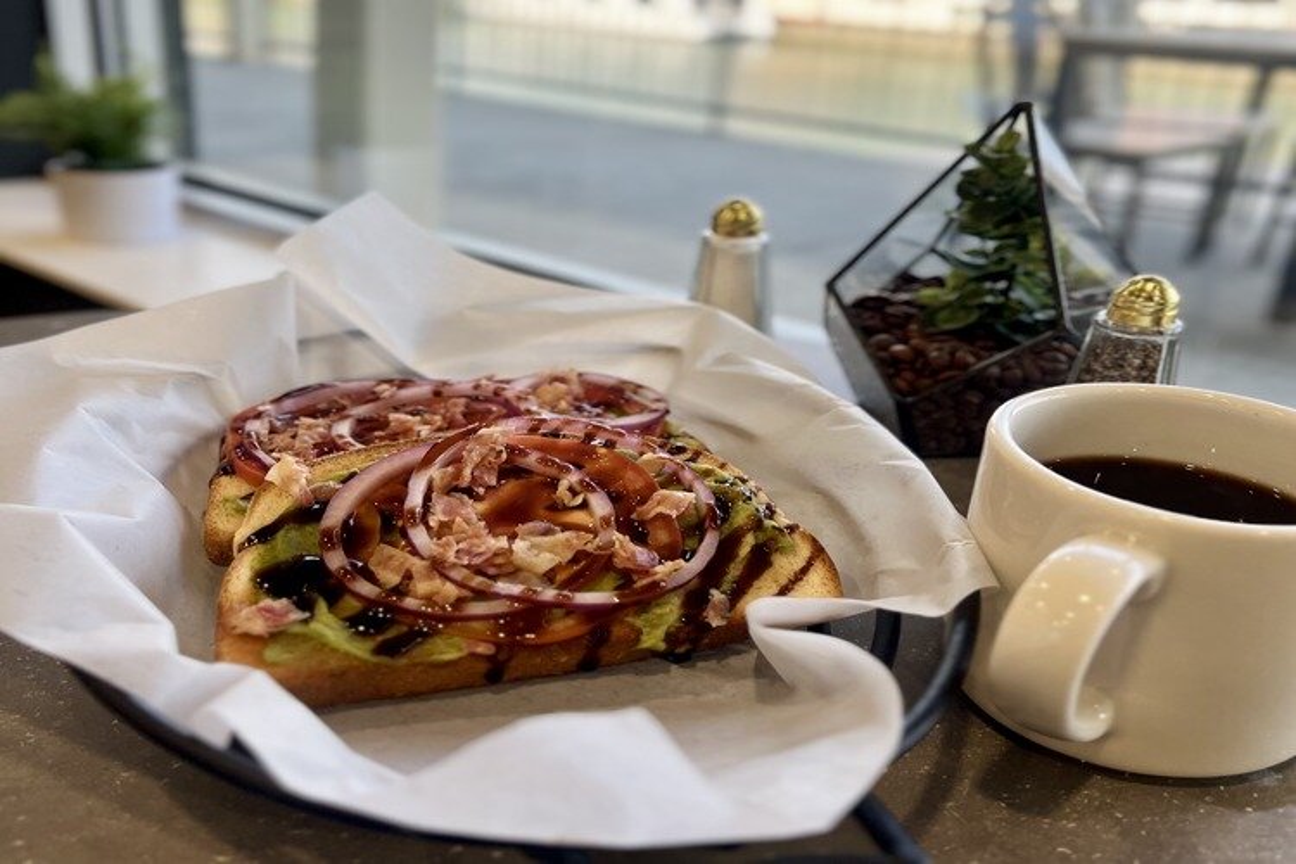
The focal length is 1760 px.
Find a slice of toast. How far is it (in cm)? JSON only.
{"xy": [460, 662], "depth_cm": 38.6}
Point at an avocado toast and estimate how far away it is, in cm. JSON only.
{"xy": [501, 562], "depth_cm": 39.9}
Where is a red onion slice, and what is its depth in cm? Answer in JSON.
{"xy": [362, 571], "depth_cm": 39.8}
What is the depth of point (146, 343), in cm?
47.9
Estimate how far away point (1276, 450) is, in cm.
39.7
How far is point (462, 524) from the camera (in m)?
0.406
